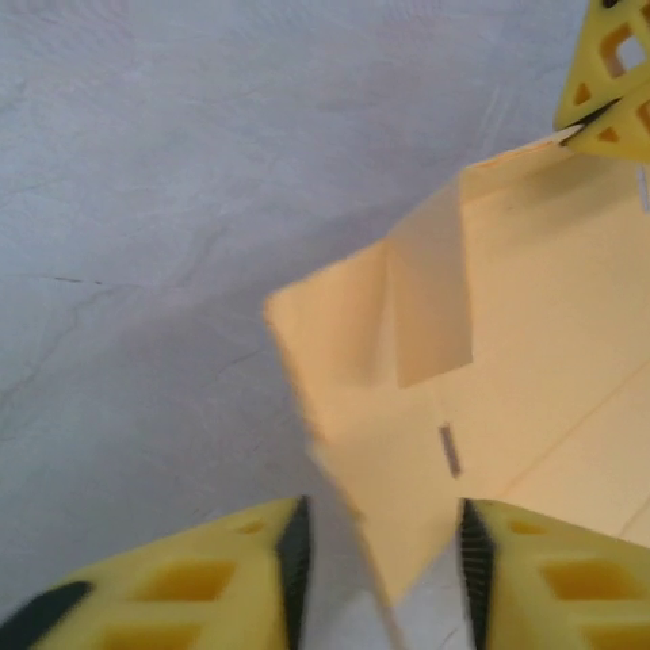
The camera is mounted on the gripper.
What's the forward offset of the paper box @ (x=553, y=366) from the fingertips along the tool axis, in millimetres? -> 114
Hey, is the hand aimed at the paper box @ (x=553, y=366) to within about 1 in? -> no
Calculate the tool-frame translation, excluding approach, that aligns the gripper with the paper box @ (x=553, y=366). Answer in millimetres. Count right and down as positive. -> 67, 34
